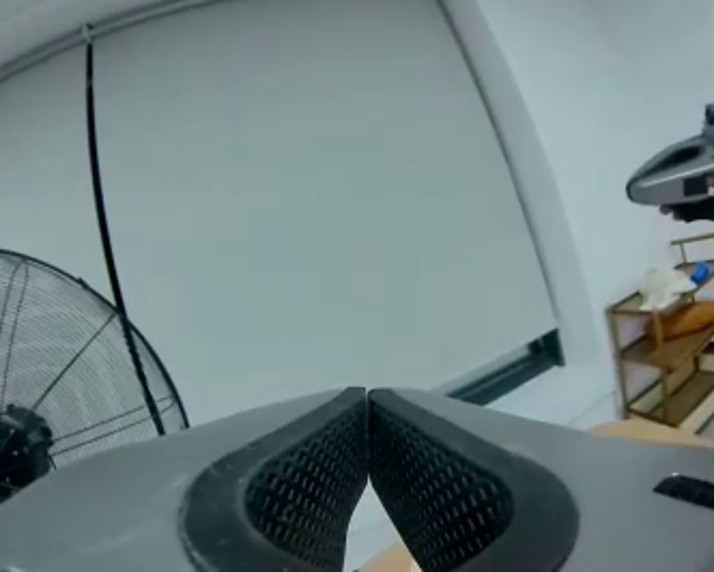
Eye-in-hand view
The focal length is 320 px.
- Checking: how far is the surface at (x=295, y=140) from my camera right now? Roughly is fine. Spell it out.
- One thousand one hundred seventy-four millimetres
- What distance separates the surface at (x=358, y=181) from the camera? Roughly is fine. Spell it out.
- One thousand two hundred twenty-seven millimetres
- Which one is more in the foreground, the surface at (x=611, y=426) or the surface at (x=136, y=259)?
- The surface at (x=611, y=426)
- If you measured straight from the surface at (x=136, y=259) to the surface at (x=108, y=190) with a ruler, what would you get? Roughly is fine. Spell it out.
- Three hundred one millimetres
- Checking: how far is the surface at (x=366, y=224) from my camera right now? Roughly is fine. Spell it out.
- One thousand two hundred thirty-nine millimetres
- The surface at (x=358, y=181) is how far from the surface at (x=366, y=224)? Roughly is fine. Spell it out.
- One hundred seventy-five millimetres
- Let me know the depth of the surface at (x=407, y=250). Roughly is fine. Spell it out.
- One thousand two hundred seventy-five millimetres
